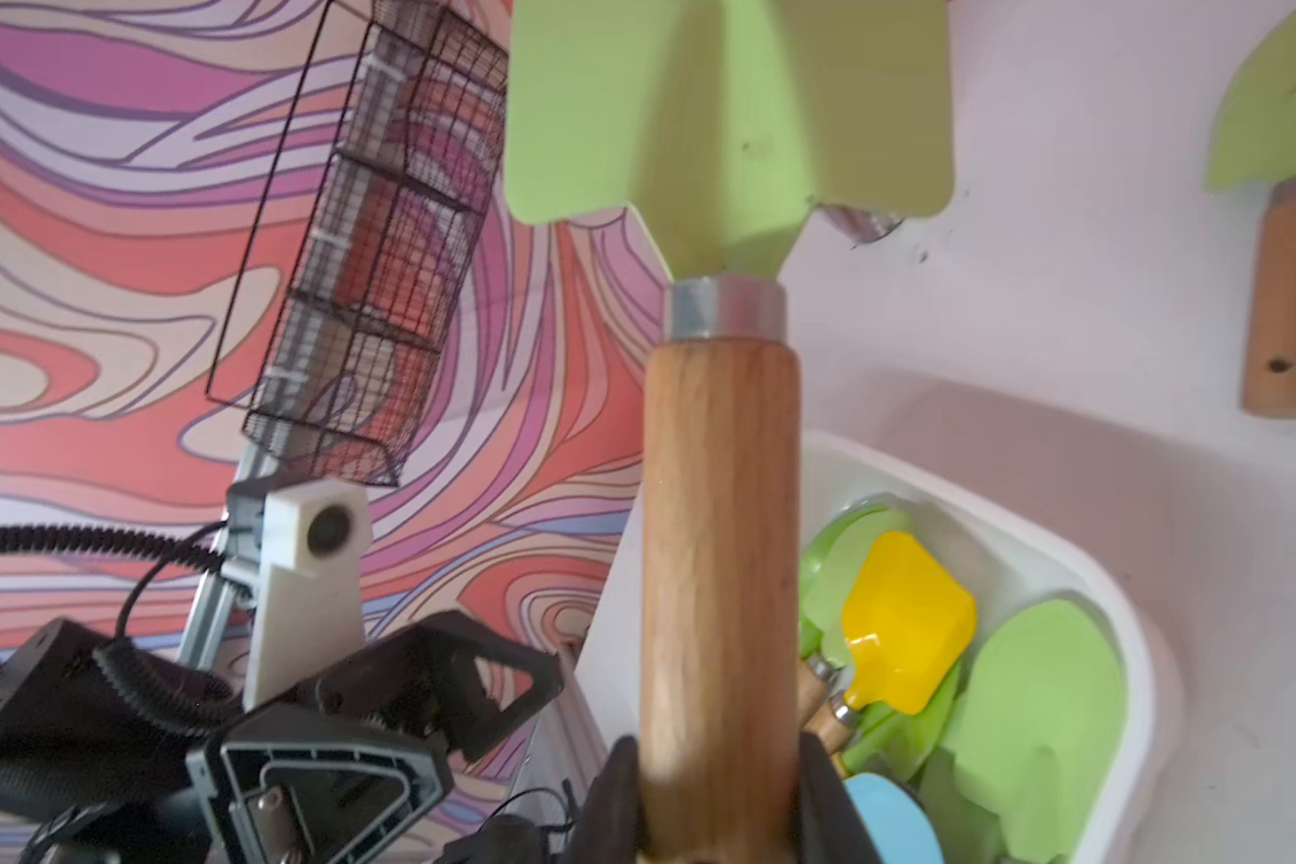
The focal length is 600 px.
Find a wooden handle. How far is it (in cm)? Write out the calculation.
Location: (721, 541)
Edge pixels: (642, 617), (796, 619)
Size in the image = sqrt((796 - 642)^2 + (619 - 617)^2) = 154 px
Actual size: about 2.1 cm
Depth = focal length * actual size / size in the image = 600 * 2.1 / 154 = 8.2 cm
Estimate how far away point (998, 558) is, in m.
0.313
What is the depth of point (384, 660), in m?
0.269
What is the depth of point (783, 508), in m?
0.079
